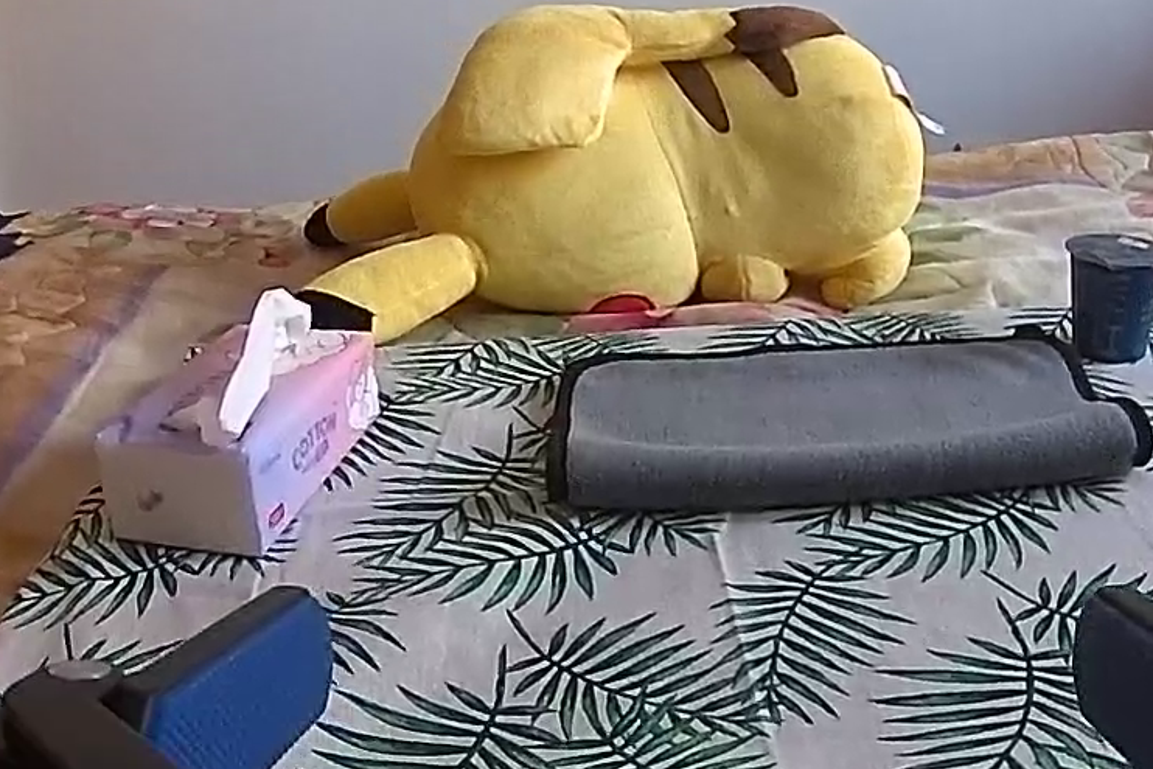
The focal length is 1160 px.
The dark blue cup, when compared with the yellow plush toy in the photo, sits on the right.
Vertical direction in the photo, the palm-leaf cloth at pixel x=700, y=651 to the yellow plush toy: up.
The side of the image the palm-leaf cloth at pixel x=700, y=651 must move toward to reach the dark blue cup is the right.
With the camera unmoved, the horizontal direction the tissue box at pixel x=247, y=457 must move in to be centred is right.
